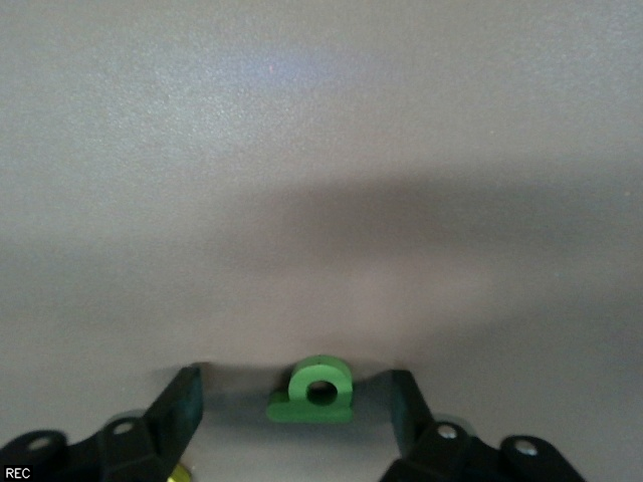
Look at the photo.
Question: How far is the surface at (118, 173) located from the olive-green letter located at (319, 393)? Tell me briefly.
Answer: My estimate is 11.0 cm.

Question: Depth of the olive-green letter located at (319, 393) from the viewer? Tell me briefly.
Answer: Its depth is about 14.9 cm.

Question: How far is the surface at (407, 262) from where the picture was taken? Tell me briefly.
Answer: About 13.8 cm.

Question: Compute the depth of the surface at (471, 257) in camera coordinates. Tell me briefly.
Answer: Close to 13.6 cm.

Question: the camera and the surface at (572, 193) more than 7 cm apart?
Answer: Yep.

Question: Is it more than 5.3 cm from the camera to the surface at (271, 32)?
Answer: Yep.

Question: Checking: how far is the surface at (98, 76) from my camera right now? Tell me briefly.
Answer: 13.1 cm or so.

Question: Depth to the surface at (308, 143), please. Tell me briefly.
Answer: The surface at (308, 143) sits about 13.2 cm away.

